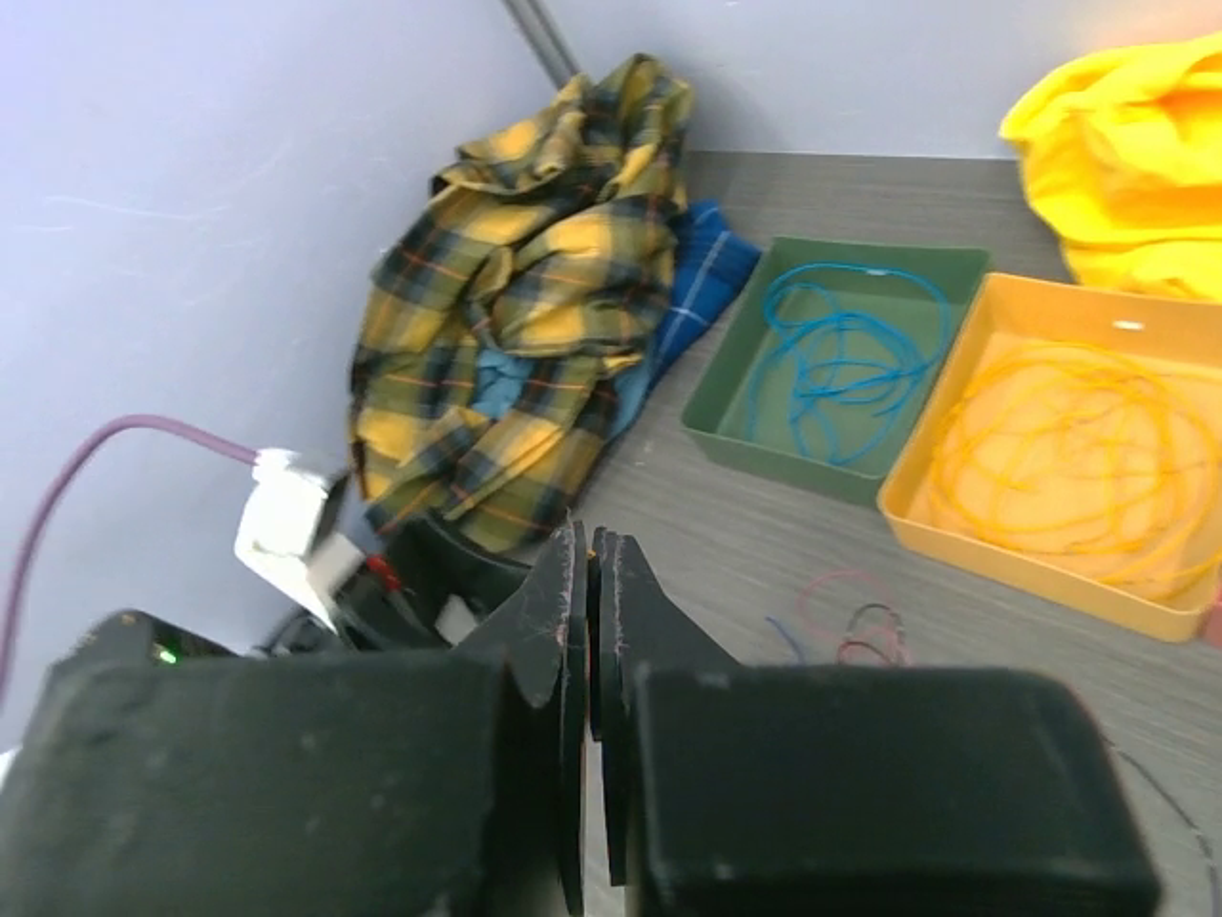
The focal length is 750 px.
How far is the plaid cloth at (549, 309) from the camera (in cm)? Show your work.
Physical size ~ 23.3 cm
Endpoints: (400, 241), (643, 353)
Apparent size = sqrt((643 - 400)**2 + (353 - 241)**2) = 268 px
Distance = focal length * physical size / apparent size = 750 * 23.3 / 268 = 65.2 cm
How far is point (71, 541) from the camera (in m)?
0.649
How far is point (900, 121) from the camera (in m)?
0.680
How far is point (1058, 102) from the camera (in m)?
0.511
